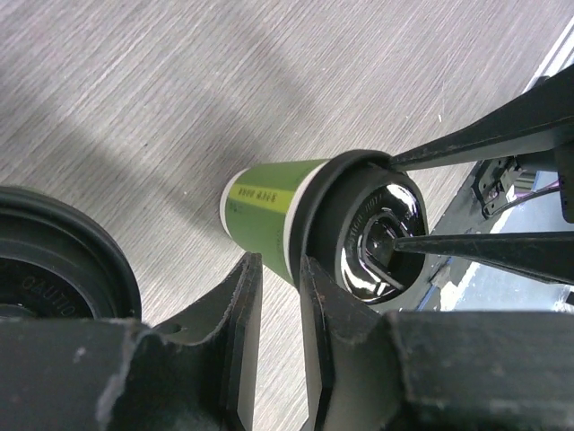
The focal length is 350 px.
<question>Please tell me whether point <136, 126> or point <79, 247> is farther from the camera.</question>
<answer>point <136, 126></answer>
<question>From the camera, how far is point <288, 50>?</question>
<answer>25.8 cm</answer>
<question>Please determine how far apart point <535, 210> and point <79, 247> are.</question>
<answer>64.5 cm</answer>
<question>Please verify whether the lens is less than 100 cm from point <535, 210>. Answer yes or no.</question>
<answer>yes</answer>
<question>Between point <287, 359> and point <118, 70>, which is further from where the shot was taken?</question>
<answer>point <287, 359></answer>
